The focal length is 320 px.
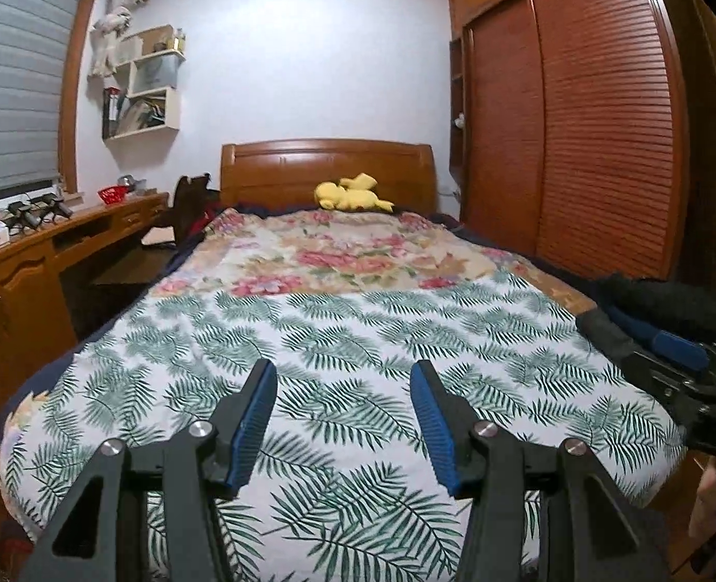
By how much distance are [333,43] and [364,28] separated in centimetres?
27.6

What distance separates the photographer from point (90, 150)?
134.3 centimetres

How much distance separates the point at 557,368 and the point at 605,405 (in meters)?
0.141

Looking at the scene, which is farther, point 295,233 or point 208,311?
point 295,233

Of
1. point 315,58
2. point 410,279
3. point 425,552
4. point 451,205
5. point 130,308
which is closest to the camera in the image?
point 425,552

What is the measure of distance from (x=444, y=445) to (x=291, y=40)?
97.02 inches

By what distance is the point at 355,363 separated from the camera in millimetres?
579

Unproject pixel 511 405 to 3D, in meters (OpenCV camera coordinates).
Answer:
(0.251, 0.187, 0.451)

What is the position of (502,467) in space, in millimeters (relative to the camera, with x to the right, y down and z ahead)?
(38, 46, 67)

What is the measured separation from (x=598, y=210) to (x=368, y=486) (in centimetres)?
112.2

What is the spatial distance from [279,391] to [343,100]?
2.070m

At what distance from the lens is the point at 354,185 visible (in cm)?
196.0

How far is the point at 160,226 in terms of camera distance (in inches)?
67.22

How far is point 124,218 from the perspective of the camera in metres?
1.372

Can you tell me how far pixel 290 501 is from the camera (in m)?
0.287

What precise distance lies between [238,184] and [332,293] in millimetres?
1426

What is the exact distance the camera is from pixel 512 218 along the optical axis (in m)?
1.430

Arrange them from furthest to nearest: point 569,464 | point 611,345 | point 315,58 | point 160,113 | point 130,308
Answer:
point 315,58
point 160,113
point 130,308
point 611,345
point 569,464

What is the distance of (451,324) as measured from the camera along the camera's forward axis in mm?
735

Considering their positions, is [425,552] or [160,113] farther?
[160,113]

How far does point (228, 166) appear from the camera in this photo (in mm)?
1883

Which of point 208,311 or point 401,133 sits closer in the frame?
point 208,311

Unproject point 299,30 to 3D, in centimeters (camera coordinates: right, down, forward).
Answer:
(-39.7, -184.7, 166.5)
